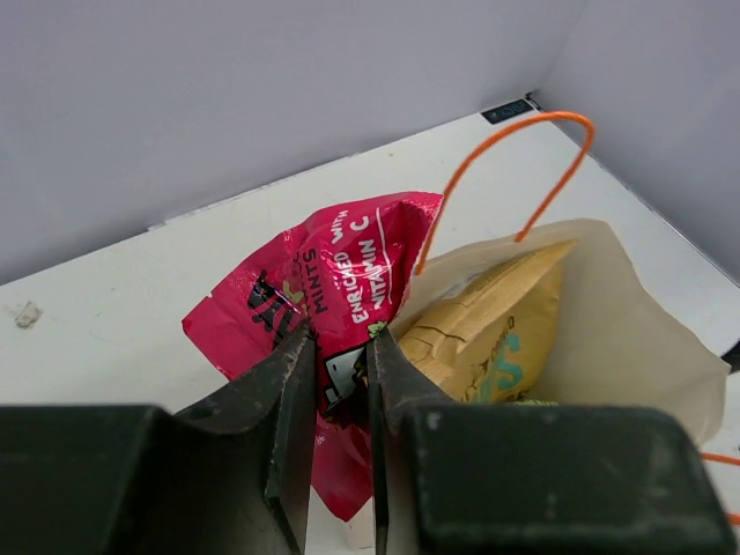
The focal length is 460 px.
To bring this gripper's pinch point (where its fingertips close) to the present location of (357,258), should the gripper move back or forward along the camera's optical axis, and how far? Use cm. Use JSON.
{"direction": "back", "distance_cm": 2.6}

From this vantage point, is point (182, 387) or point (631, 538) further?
point (182, 387)

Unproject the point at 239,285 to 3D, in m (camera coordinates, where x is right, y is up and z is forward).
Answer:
(-0.040, -0.001, 0.149)

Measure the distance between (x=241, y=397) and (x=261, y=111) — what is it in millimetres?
505

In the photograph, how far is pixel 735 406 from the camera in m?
0.55

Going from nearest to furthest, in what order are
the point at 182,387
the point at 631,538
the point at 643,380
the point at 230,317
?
the point at 631,538 → the point at 230,317 → the point at 643,380 → the point at 182,387

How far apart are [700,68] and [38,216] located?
867 mm

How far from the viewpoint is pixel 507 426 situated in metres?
0.04

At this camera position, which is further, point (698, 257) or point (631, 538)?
point (698, 257)

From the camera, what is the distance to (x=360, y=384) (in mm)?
123

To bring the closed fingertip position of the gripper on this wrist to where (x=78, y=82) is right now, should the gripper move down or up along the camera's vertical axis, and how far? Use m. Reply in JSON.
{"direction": "up", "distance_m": 0.190}

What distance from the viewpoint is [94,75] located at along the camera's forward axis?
15.47 inches

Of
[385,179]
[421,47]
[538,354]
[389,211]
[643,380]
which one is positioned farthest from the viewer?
[385,179]

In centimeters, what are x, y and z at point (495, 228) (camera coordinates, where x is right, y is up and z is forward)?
(19.2, 7.6, 64.8)

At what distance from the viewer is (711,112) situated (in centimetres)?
64.6

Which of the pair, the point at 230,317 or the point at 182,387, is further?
the point at 182,387

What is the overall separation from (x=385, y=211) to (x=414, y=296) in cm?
16.7

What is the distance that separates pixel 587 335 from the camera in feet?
1.09

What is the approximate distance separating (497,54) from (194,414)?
0.76 m

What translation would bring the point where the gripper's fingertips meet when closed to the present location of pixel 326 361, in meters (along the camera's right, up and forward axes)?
(-0.004, -0.004, -0.029)

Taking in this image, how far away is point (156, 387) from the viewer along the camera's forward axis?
46.2 centimetres

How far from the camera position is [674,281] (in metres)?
0.65

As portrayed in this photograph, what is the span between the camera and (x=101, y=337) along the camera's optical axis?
481 millimetres

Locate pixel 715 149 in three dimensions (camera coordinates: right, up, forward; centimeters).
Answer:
(52.1, 19.4, 66.0)

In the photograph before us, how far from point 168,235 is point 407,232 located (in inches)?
19.97

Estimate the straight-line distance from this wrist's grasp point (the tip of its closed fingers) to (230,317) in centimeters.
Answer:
3.8

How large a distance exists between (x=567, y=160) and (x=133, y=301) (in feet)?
2.25
